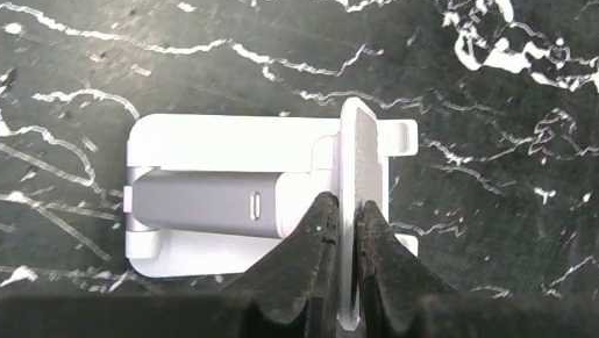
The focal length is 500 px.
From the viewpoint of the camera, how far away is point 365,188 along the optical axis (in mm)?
143

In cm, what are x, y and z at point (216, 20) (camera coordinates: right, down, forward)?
(-3.6, -6.6, 22.6)

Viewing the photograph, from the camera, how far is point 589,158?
11.64 inches

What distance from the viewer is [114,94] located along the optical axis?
0.713 ft

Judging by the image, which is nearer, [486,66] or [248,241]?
[248,241]

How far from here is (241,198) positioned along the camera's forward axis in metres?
0.18

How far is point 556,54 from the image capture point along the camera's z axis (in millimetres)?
282

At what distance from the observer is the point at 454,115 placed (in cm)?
26.5

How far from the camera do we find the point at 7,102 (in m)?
0.21

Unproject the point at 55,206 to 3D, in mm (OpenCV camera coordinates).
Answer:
(-97, 15, 214)

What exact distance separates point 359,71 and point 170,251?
0.12 meters

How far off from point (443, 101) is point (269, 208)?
0.13 meters

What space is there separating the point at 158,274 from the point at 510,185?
0.19m

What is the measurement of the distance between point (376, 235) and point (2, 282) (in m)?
0.17

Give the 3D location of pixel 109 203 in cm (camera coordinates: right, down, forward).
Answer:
(-7.8, 1.4, 22.0)

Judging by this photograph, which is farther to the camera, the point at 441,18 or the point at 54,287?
the point at 441,18

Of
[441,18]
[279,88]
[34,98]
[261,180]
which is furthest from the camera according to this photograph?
[441,18]

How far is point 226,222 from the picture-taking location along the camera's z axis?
0.19 m

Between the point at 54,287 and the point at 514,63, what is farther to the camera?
the point at 514,63

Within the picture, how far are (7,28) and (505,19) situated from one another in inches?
9.44

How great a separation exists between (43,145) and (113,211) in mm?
38

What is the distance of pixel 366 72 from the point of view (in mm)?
249

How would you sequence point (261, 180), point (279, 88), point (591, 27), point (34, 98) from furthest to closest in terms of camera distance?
point (591, 27), point (279, 88), point (34, 98), point (261, 180)
